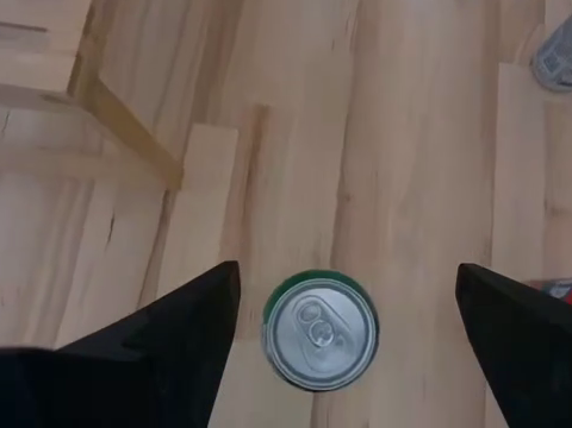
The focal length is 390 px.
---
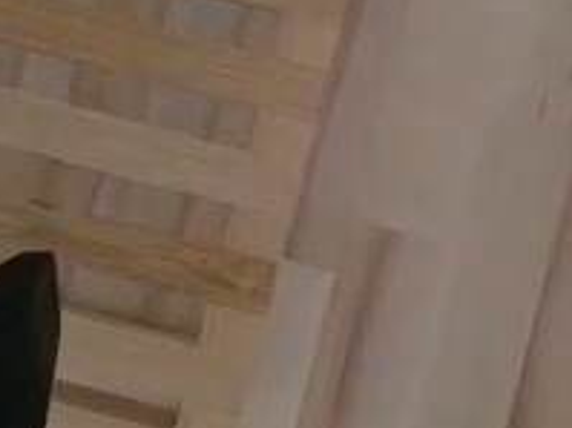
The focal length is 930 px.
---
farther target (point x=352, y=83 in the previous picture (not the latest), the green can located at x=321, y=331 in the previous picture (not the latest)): Point x=352, y=83 in the previous picture (not the latest)
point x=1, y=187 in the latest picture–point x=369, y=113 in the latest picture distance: 0.21 metres
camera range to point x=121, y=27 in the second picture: 0.25 metres
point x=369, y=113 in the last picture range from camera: 0.42 metres
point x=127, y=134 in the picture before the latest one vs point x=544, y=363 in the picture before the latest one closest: Point x=544, y=363 in the picture before the latest one
